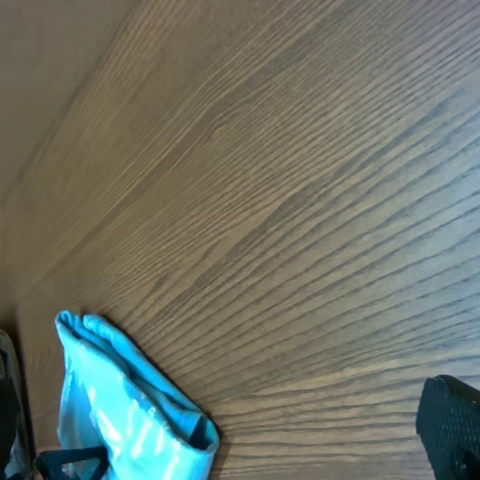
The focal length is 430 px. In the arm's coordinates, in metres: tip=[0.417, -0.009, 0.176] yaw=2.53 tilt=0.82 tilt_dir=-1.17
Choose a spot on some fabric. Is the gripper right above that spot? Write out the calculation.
Fabric: at (128, 412)
Where the gripper would land: (453, 296)
Offset right in the image ≈ -0.261 m
Offset up in the image ≈ -0.134 m
Image right, in the arm's axes = (cos(yaw), sin(yaw)) = (cos(2.53), sin(2.53)) = (-0.819, 0.574)
Image up, in the arm's axes = (-sin(yaw), cos(yaw)) = (-0.574, -0.819)
Move = offset right · image right + offset up · image up = -0.261 · (-0.819, 0.574) + (-0.134) · (-0.574, -0.819) = (0.291, -0.040) m
Goal = tip + move = (0.417, -0.009) + (0.291, -0.040) = (0.708, -0.049) m
Distance to move = √(0.291² + (-0.040)²) = 0.294 m
Lined up (within 0.02 m)? 0.294 ≥ 0.02, so no
